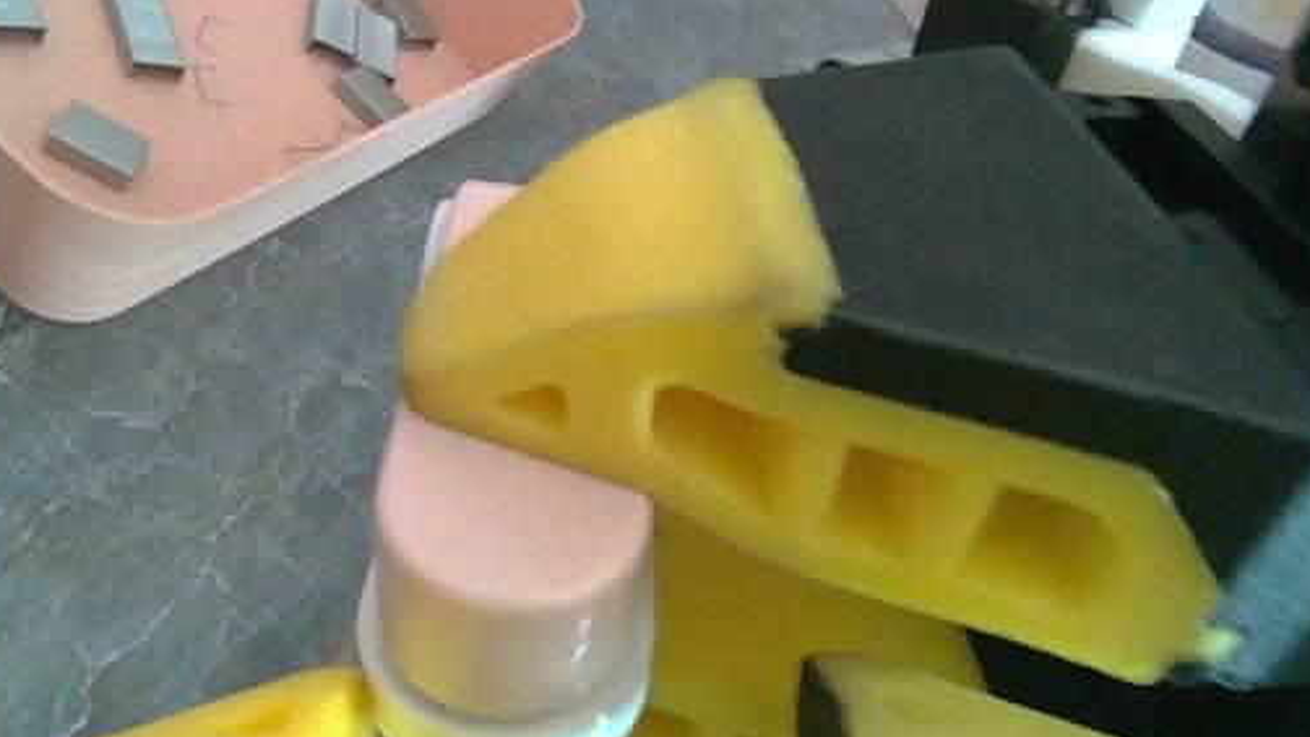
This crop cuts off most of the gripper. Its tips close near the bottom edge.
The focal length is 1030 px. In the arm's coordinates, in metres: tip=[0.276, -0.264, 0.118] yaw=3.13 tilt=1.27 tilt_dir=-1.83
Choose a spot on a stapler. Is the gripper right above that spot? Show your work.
Stapler: at (514, 589)
Where the gripper would land: (591, 709)
Error right in the image ≈ -0.019 m
Error up in the image ≈ -0.001 m
Image right, in the arm's axes = (cos(yaw), sin(yaw)) = (cos(3.13), sin(3.13)) = (-1.000, 0.012)
Image up, in the arm's axes = (-sin(yaw), cos(yaw)) = (-0.012, -1.000)
Move = error right × image right + error up × image up = -0.019 × (-1.000, 0.012) + (-0.001) × (-0.012, -1.000) = (0.019, 0.001) m
Target = tip + move = (0.276, -0.264) + (0.019, 0.001) = (0.295, -0.263) m
Length of the move = √(0.019² + 0.001²) = 0.019 m
Lined up (within 0.02 m)? 0.019 < 0.02, so yes
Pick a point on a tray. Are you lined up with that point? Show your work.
Tray: at (149, 264)
Where the gripper would land: (591, 709)
Error right in the image ≈ -0.042 m
Error up in the image ≈ 0.097 m
Image right, in the arm's axes = (cos(yaw), sin(yaw)) = (cos(3.13), sin(3.13)) = (-1.000, 0.012)
Image up, in the arm's axes = (-sin(yaw), cos(yaw)) = (-0.012, -1.000)
Move = error right × image right + error up × image up = -0.042 × (-1.000, 0.012) + 0.097 × (-0.012, -1.000) = (0.041, -0.098) m
Target = tip + move = (0.276, -0.264) + (0.041, -0.098) = (0.317, -0.362) m
Length of the move = √(0.041² + (-0.098)²) = 0.106 m
Lined up (within 0.02 m)? 0.106 ≥ 0.02, so no
